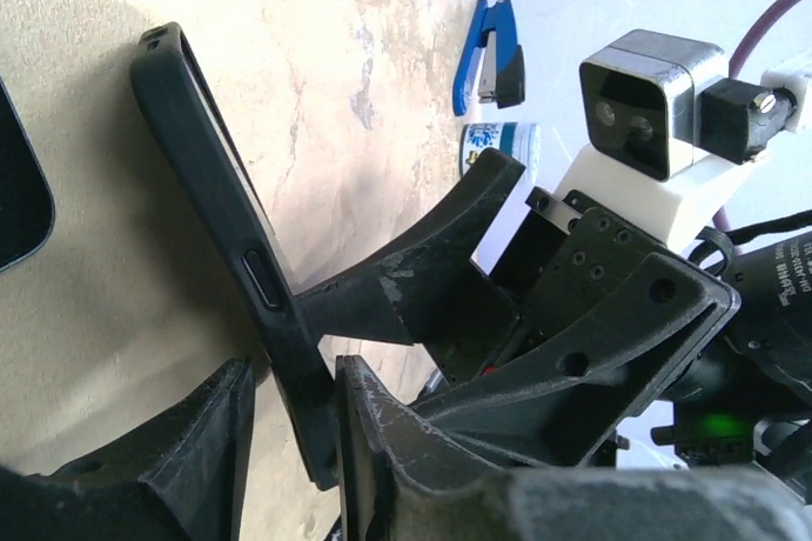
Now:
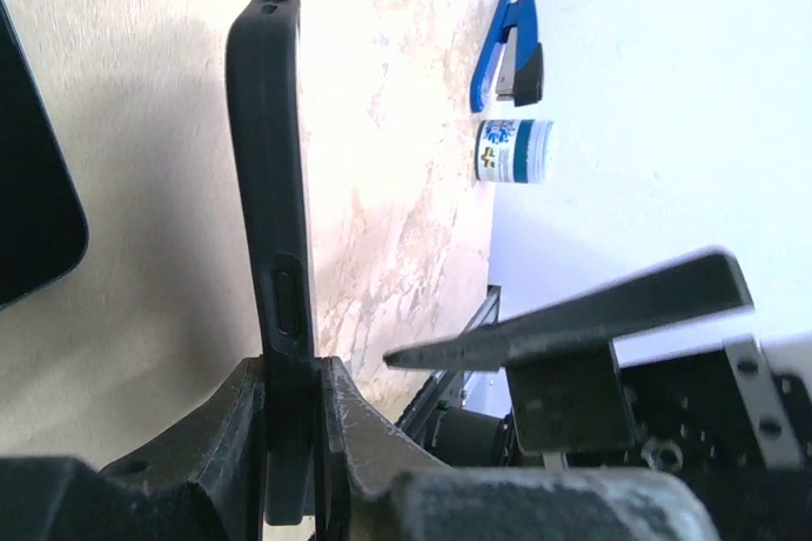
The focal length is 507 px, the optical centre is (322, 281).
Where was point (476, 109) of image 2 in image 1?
[459, 113]
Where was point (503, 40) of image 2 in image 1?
[482, 44]
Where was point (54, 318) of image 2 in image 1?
[19, 324]
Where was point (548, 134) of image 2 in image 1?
[532, 136]
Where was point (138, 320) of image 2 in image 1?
[116, 327]
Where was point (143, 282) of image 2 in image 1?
[121, 285]
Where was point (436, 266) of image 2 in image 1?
hidden
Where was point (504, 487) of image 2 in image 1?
on the gripper
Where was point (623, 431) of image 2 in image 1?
moved
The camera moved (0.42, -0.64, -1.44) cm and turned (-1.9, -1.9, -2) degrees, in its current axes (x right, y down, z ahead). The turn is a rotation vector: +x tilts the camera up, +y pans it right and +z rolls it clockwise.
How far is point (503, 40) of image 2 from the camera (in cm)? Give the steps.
In image 1: (482, 44)
Lens distortion: small
Without the rotation = (482, 44) rotated by (1.9, 1.9, 2) degrees = (512, 27)
Parallax in y = 27 - 40 = -13 px
Pixels from centre = 27 - 281 = -254 px
Depth = (focal length · move down - pixels from centre · move ahead) / parallax = (507 · (-0.64) - (-254) · (-1.44)) / (-13) = (-324.48 - 365.76) / (-13) = -690.24 / (-13) = 53.1 cm
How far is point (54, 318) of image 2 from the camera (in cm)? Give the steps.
In image 1: (19, 324)
Lens distortion: small
Without the rotation = (19, 324) rotated by (1.9, 1.9, 2) degrees = (41, 296)
Parallax in y = 296 - 318 = -22 px
Pixels from centre = 296 - 281 = 15 px
Depth = (focal length · move down - pixels from centre · move ahead) / parallax = (507 · (-0.64) - 15 · (-1.44)) / (-22) = (-324.48 - (-21.6)) / (-22) = -302.88 / (-22) = 13.8 cm
